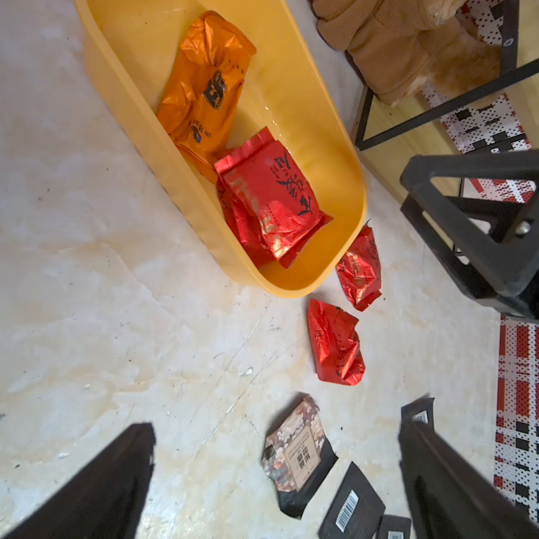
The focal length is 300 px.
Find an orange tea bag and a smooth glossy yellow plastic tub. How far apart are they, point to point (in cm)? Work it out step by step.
Orange tea bag: pixel (197, 107), depth ≈ 23.9 cm
Smooth glossy yellow plastic tub: pixel (134, 30), depth ≈ 23.3 cm
Difference in the image plane ≈ 7.0 cm
Depth difference = 23.9 - 23.3 = 0.6 cm
Distance = sqrt(difference in the image plane^2 + depth difference^2) = sqrt(7.0^2 + 0.6^2) = 7.0 cm
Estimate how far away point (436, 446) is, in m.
0.079
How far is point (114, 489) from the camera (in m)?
0.075
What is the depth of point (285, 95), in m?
0.290
